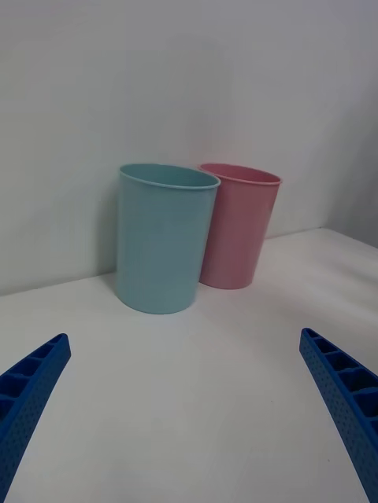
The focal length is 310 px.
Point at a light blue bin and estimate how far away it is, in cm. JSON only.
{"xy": [163, 225], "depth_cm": 44.0}
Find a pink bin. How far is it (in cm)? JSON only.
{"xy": [243, 207], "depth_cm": 53.7}
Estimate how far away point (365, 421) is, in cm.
9.1
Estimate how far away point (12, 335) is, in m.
0.407
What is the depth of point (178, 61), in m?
0.527
